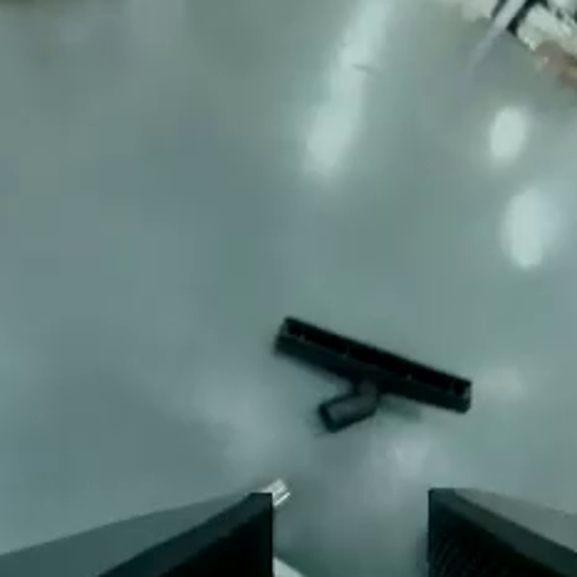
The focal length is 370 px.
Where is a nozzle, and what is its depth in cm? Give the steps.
Position in the image: (375, 372)
Endpoints: (353, 423), (380, 349)
Size in pixels = sqrt((380 - 353)^2 + (423 - 349)^2) = 79 px
Physical size: about 10.1 cm
Depth = focal length * physical size / size in pixels = 370 * 10.1 / 79 = 47.3 cm
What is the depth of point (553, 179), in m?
0.964
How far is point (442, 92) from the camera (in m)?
0.938
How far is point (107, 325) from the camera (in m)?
0.397
